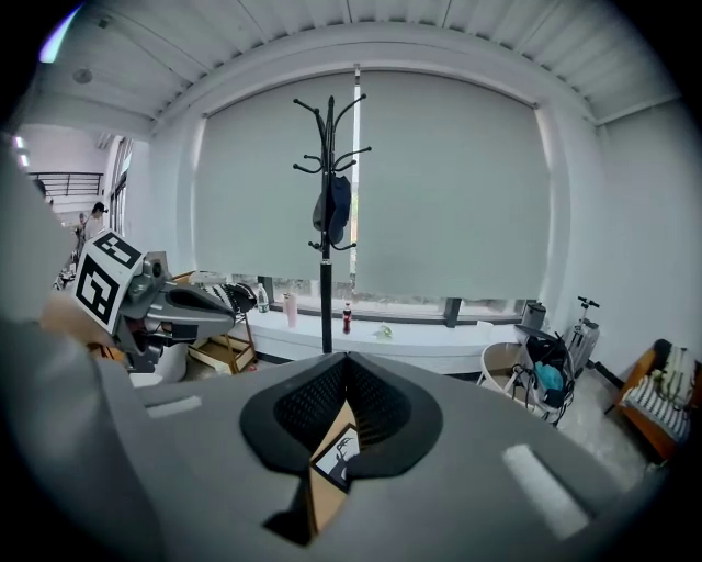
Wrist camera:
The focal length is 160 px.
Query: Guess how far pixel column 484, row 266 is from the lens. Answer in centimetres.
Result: Around 106.0 centimetres.
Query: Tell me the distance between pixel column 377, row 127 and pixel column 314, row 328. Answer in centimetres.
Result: Around 160.2 centimetres.
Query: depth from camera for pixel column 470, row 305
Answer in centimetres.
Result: Around 135.4 centimetres.
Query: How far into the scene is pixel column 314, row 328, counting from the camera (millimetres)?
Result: Around 1259 millimetres.
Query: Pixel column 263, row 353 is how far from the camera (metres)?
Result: Around 1.323 metres.
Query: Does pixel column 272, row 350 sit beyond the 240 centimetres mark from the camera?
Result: No.
